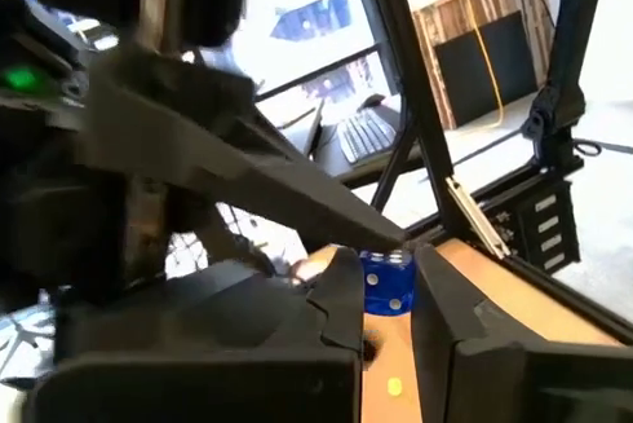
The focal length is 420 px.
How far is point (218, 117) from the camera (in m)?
0.13
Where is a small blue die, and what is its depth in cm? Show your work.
Position in the image: (388, 267)
Edge pixels: (387, 254), (389, 315)
Apparent size = sqrt((389 - 387)^2 + (315 - 254)^2) = 61 px
True size: about 1.4 cm
Depth = focal length * true size / apparent size = 420 * 1.4 / 61 = 9.6 cm
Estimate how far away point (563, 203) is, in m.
0.82
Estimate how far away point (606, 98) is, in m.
2.99
